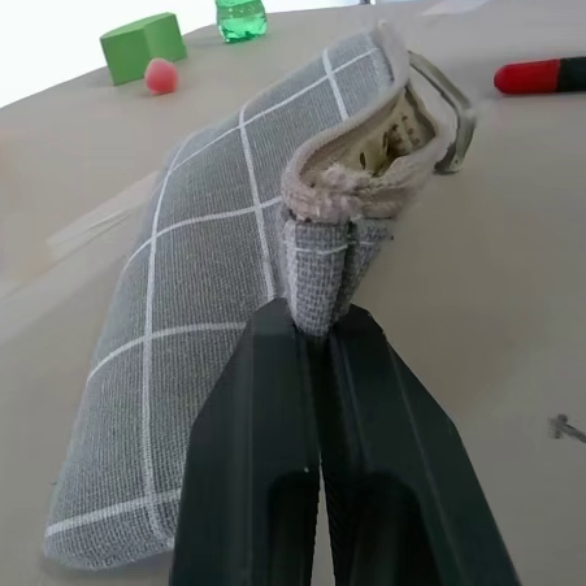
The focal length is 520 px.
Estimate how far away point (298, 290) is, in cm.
7.6
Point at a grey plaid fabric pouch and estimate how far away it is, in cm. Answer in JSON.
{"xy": [260, 179], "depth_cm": 16.6}
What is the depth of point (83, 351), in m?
0.192
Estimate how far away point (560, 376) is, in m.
0.137
